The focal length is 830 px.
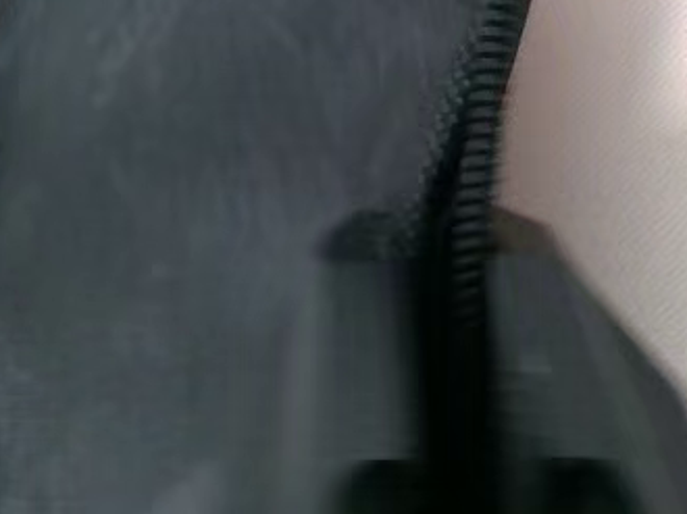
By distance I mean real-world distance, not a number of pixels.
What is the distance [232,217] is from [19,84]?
6.8 centimetres

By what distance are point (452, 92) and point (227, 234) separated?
0.147 feet

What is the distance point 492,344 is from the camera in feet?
0.231

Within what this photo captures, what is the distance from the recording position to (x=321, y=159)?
106 mm

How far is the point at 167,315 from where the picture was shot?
12.2 cm

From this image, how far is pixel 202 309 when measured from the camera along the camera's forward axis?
4.57 inches

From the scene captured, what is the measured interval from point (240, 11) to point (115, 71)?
29 millimetres

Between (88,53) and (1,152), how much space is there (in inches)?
1.10

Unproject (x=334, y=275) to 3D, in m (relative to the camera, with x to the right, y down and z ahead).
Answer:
(-0.001, 0.001, 0.072)

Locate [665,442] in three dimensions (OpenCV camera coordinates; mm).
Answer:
(25, 14, 65)

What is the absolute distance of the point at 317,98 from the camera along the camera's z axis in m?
0.110

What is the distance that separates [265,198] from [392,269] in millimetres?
42

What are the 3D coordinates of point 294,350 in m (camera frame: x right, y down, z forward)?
(-0.004, 0.007, 0.065)

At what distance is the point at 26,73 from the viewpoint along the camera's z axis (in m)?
0.154

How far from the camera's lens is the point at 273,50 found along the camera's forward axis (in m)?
0.118

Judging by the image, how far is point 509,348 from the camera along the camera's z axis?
69mm

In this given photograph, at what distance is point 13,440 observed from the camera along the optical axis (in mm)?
139
